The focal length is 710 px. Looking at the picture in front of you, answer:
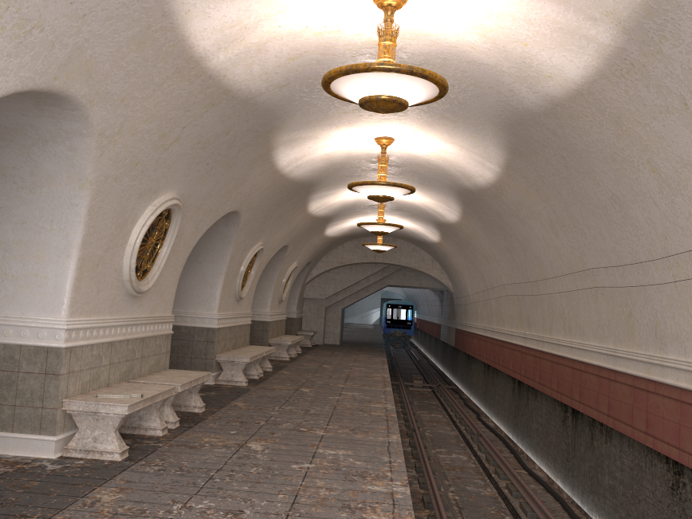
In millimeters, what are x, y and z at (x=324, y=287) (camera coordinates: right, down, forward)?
(-799, 1013, 25687)

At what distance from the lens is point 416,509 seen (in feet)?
29.8

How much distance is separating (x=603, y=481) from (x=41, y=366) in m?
6.70

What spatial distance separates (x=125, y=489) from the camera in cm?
537

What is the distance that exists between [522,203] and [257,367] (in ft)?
20.9

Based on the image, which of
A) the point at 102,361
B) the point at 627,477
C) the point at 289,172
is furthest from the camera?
the point at 289,172

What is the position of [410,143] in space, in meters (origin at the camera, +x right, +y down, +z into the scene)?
(0.97, -1.74, 10.63)

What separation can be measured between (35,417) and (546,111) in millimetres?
5594

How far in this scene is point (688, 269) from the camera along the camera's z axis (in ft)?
20.5

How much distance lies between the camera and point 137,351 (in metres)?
8.23

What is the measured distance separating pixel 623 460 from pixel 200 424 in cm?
492

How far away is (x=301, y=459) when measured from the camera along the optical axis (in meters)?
6.84

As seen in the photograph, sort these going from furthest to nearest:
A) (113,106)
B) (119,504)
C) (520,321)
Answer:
(520,321) → (113,106) → (119,504)

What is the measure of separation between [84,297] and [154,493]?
2.16m

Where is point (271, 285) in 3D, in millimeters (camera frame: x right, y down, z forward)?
(-1925, 658, 18215)

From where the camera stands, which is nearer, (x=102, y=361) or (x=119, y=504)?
(x=119, y=504)

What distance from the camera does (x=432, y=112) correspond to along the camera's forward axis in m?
8.78

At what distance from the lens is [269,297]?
719 inches

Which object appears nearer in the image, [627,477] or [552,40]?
[552,40]

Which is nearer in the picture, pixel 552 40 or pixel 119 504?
pixel 119 504

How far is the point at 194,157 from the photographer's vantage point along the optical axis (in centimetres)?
773

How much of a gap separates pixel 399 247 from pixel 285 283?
6.08 meters

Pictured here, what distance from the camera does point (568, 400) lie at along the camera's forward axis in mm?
10235
